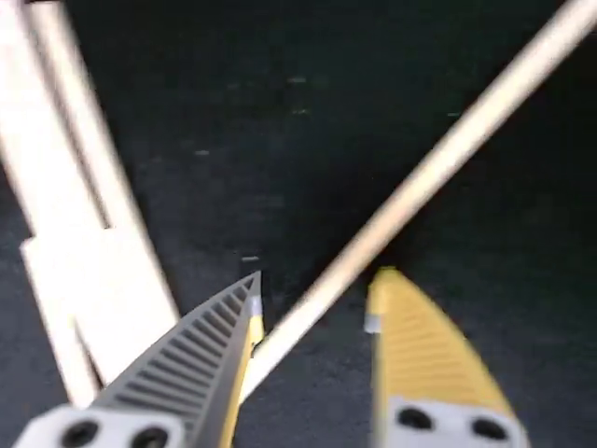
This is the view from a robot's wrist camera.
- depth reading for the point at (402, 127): 9.8 cm
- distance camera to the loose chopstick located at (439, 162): 10.1 cm
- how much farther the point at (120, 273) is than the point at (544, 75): 2.8 cm
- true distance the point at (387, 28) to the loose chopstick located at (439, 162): 3.3 cm
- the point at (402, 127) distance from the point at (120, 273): 8.5 cm
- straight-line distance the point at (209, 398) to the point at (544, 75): 9.7 cm
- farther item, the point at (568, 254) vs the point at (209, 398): The point at (568, 254)
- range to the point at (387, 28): 9.1 cm
